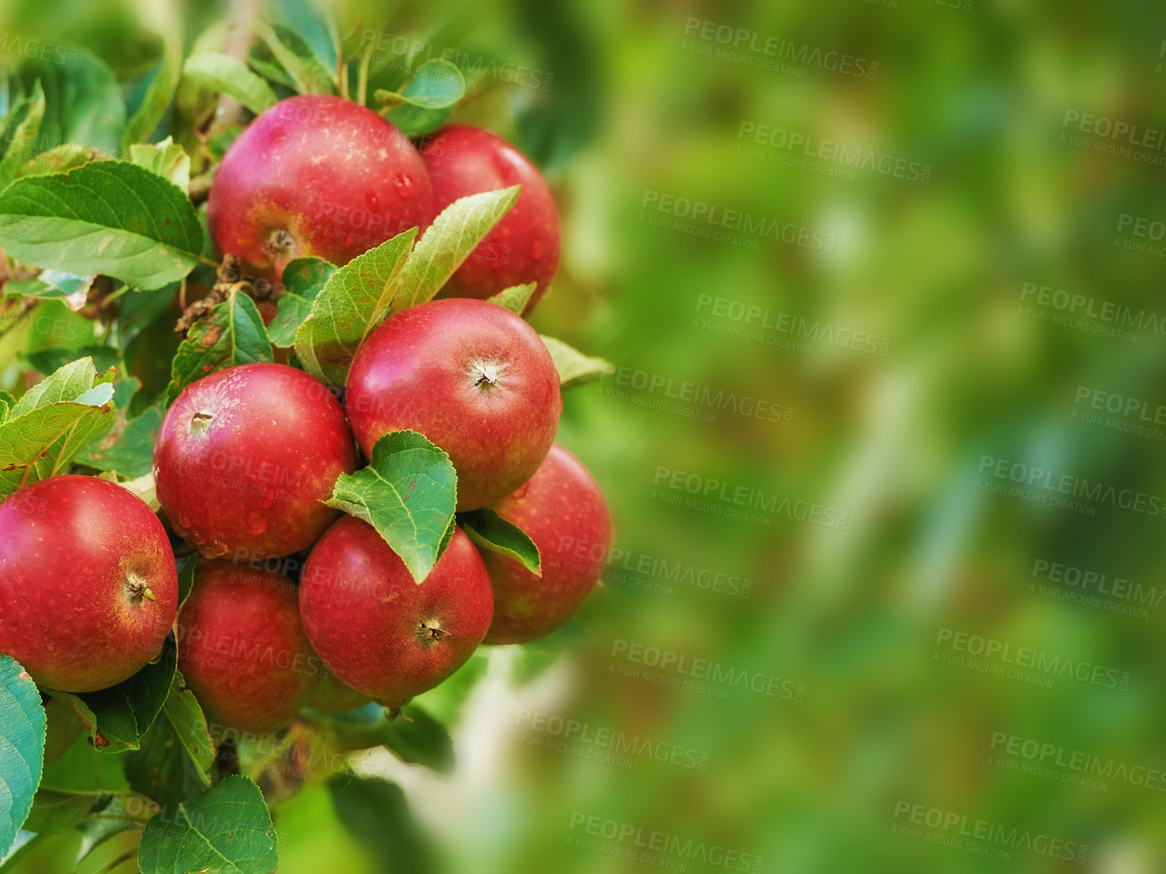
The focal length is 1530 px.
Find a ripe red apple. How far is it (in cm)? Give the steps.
Position in the image: (315, 185)
Edges: (206, 210), (422, 163)
Apparent span = √((422 - 206)² + (210 - 163)²) = 221 px
Real span ≈ 7.2 cm
Distance from the camera = focal length × real span / apparent span = 1530 × 7.2 / 221 = 49.8 cm
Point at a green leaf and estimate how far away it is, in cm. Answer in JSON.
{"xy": [101, 224], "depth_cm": 49.2}
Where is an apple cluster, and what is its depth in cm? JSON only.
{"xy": [260, 476], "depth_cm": 44.0}
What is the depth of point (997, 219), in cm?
49.9
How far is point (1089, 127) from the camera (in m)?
0.481
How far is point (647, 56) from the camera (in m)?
0.607
